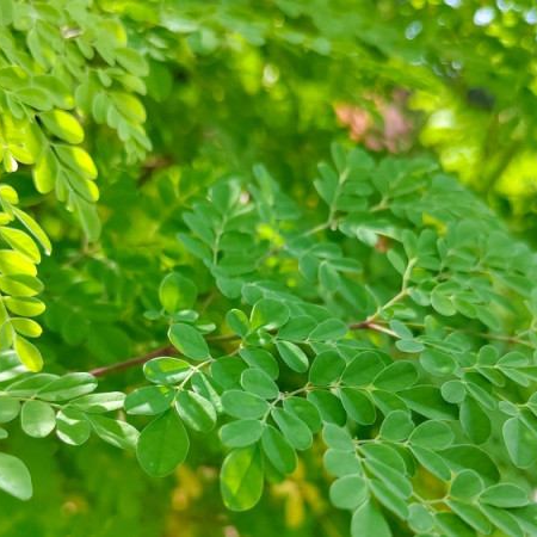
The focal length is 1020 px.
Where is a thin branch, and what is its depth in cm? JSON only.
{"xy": [350, 326], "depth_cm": 35.9}
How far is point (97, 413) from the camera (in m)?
0.314
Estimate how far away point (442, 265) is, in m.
0.382
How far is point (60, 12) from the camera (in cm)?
35.5
